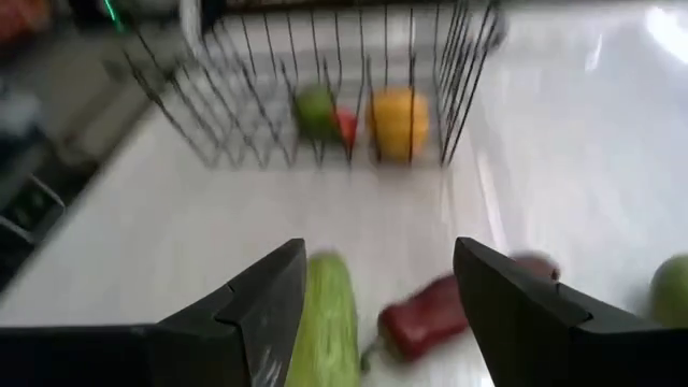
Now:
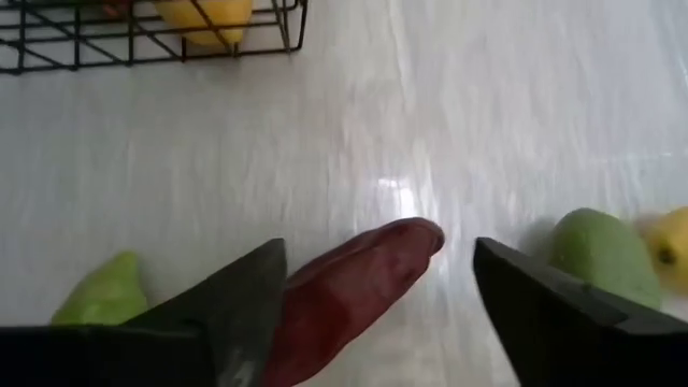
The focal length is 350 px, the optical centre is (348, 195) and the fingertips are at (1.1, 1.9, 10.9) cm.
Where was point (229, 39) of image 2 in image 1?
[412, 152]
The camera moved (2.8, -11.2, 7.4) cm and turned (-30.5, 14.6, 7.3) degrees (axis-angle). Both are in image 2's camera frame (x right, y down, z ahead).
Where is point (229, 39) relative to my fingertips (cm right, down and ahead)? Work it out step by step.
In image 1: (412, 152)
Lens distortion: small
With the camera's turn undone = (412, 152) rotated by (30.5, -14.6, -7.3) degrees = (303, -76)
Disparity in y = -76 − 39 = -115 px
Pixels from centre = -76 − 195 = -271 px
Depth = (focal length × move down − pixels from centre × move ahead) / disparity = (350 × (-11.2) − (-271) × 7.4) / (-115) = (-3920 − (-2005.4)) / (-115) = -1914.6 / (-115) = 16.6 cm
Right of the camera = (x − centre x) × depth / focal length = (229 − 348) × 16.6 / 350 = -5.6 cm
Down from the camera = (y − centre y) × depth / focal length = (39 − 195) × 16.6 / 350 = -7.4 cm
Offset = (right, down, depth) − fingertips = (-5.6, -7.4, 16.6) − (1.1, 1.9, 10.9) = (-6.7, -9.3, 5.7) cm
Between the fingers? no
